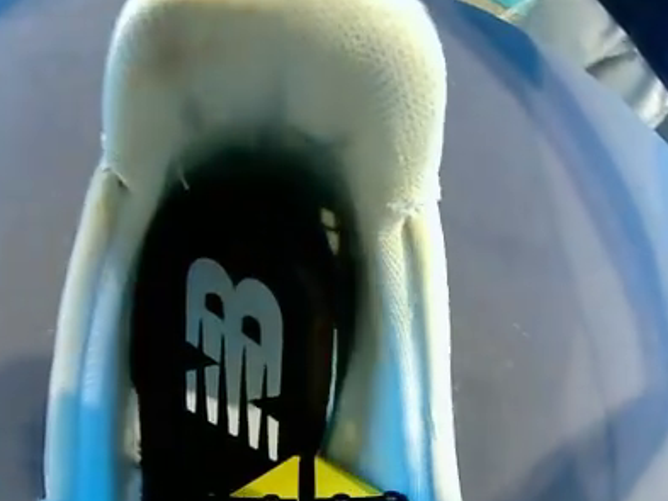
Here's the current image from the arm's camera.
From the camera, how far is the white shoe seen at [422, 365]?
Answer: 6.2 cm.
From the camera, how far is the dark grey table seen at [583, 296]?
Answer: 19.7 cm.
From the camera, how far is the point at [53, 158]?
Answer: 13.1 cm.
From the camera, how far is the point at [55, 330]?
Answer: 11.4 cm.
